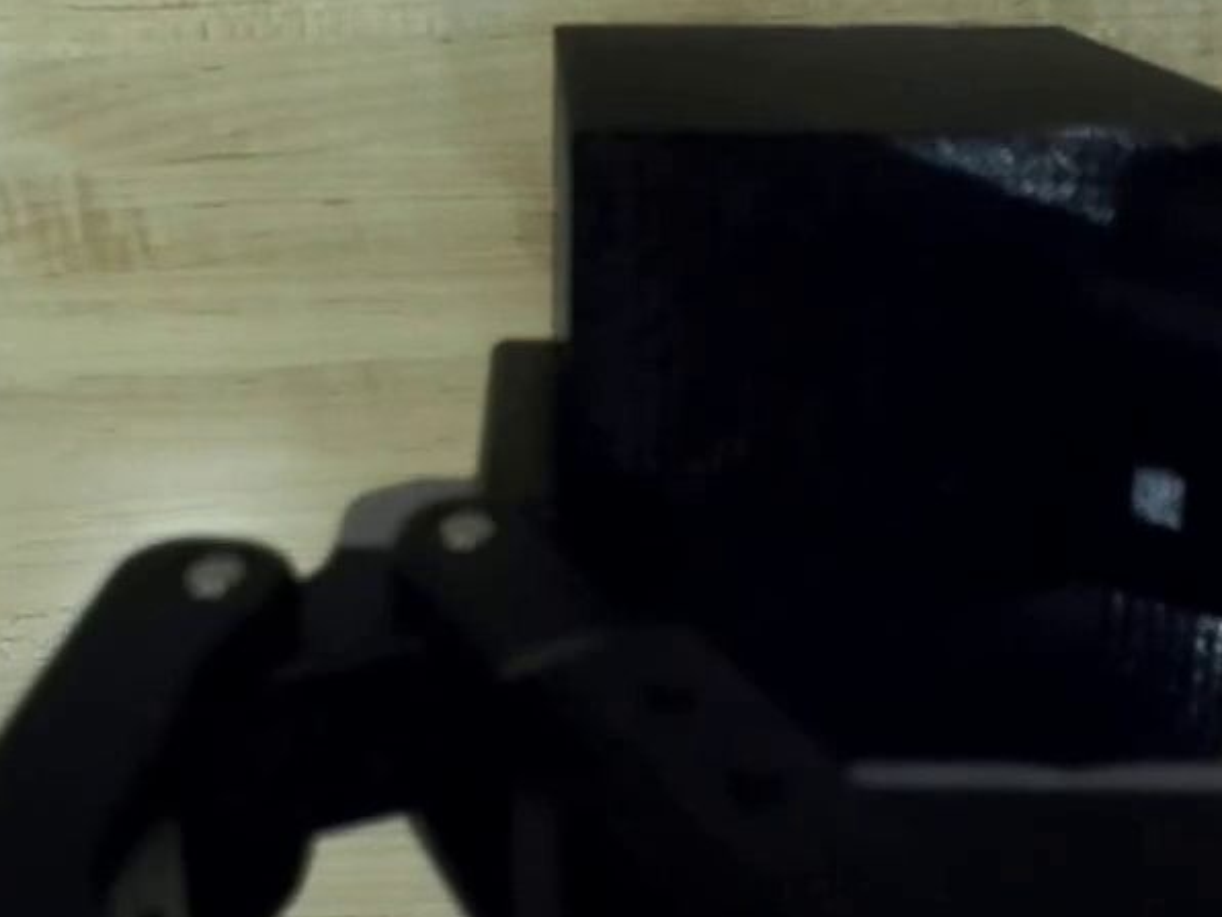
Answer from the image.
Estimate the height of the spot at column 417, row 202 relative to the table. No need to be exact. 0 in
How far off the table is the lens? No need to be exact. 14 in
